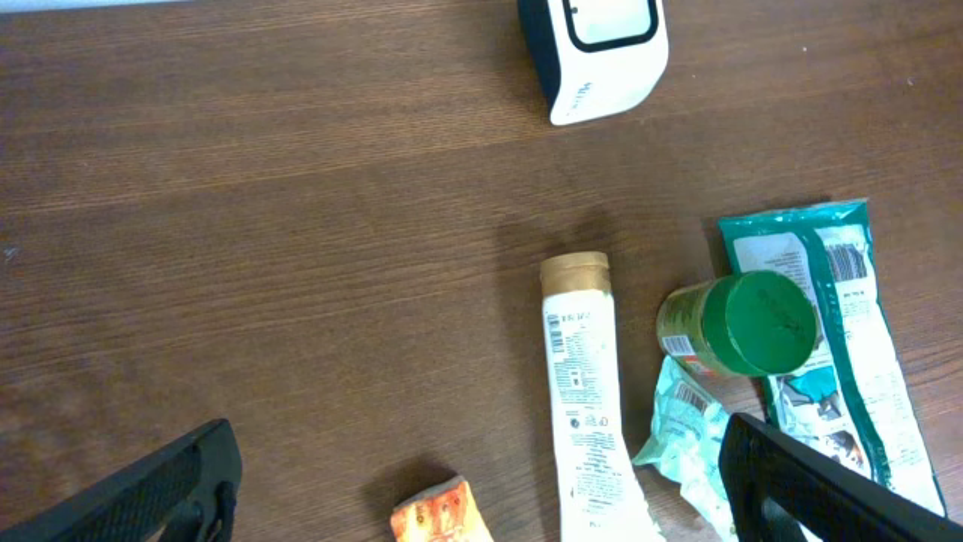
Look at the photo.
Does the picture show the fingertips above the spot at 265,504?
Yes.
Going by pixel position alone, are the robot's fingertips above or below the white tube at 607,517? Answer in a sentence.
The robot's fingertips appear above the white tube at 607,517 in the photo.
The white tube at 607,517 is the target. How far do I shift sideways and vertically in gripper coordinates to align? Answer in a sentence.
Move the gripper 8 centimetres to the right and 20 centimetres down.
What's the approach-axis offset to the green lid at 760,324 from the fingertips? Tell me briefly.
Approx. 19 centimetres.
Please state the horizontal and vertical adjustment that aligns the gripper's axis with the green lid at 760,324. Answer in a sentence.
The alignment correction needed for the green lid at 760,324 in the gripper frame is 17 centimetres to the right and 9 centimetres down.
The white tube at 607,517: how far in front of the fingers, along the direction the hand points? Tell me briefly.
Around 14 centimetres forward.
